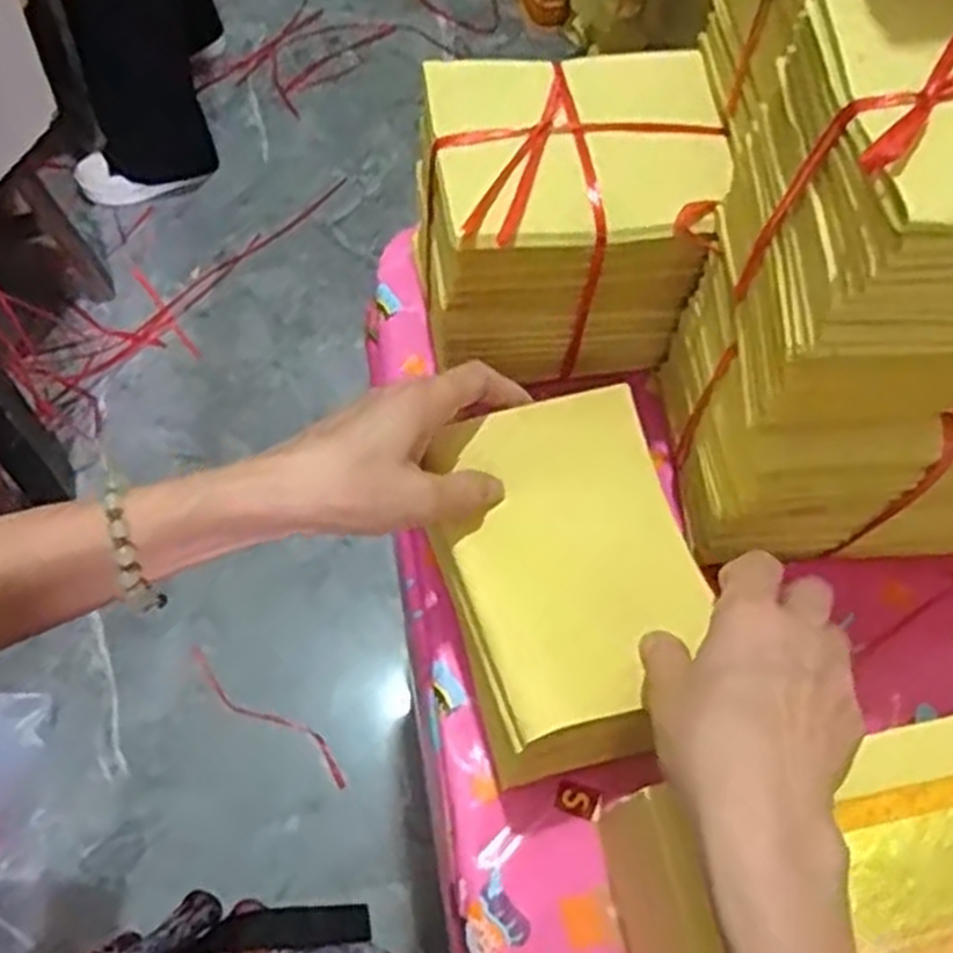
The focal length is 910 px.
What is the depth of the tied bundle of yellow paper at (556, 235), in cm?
51.3
